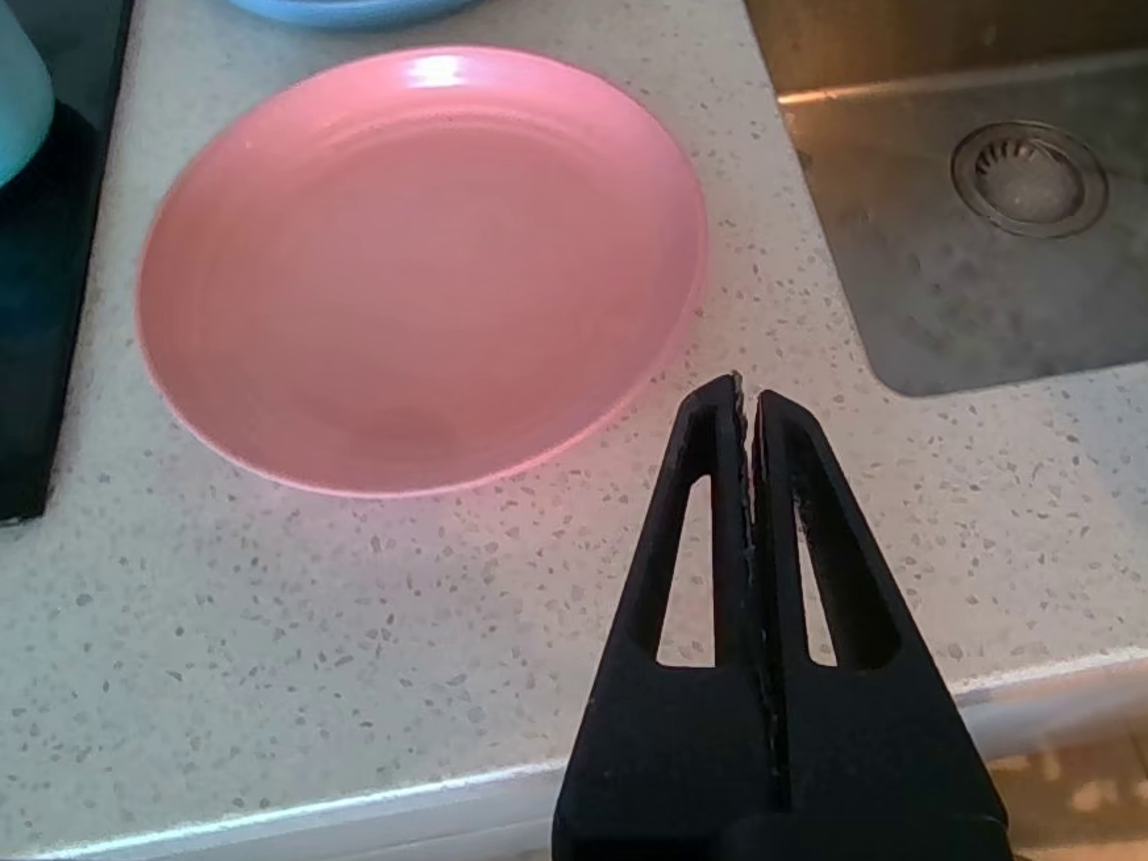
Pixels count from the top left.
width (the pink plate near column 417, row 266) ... 20.7 centimeters
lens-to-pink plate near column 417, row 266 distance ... 34.5 centimeters
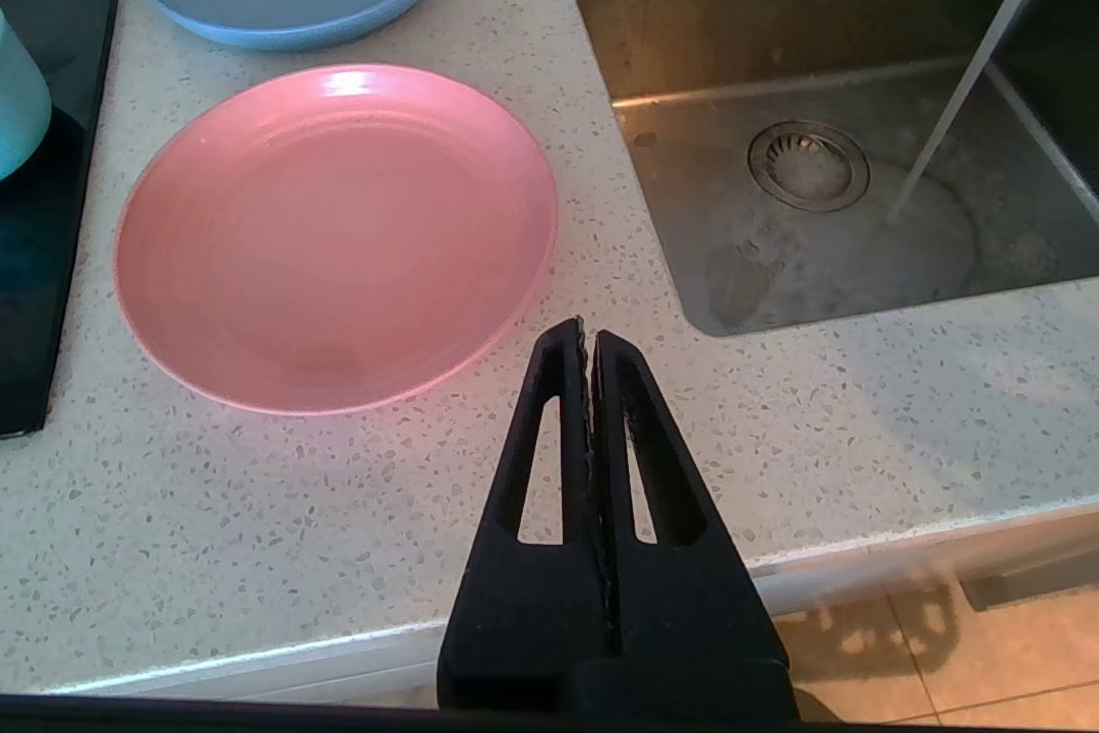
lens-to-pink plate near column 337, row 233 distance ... 34.4 centimeters
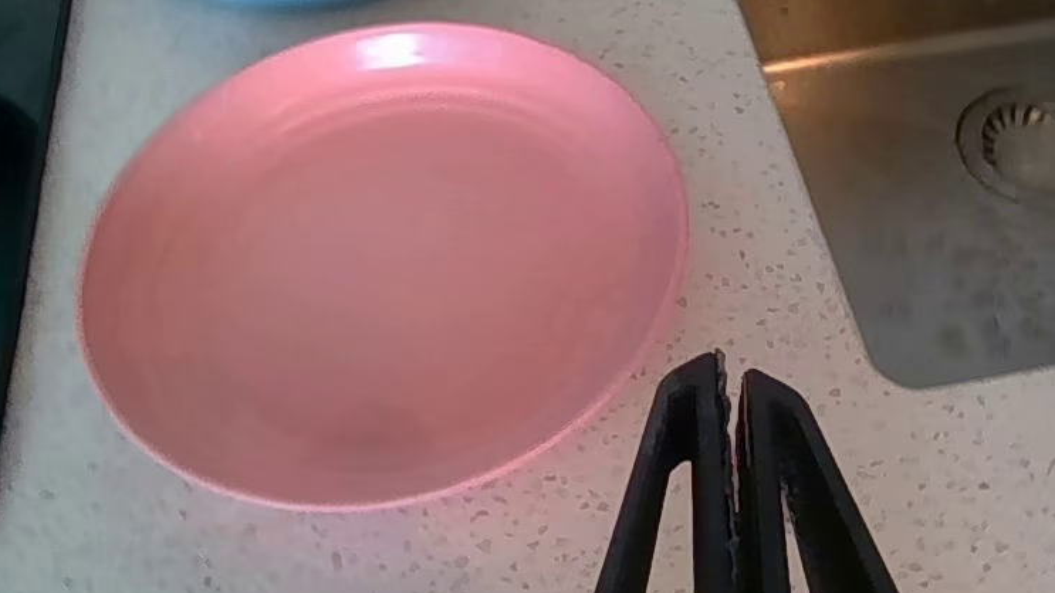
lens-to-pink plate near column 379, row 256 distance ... 34.6 centimeters
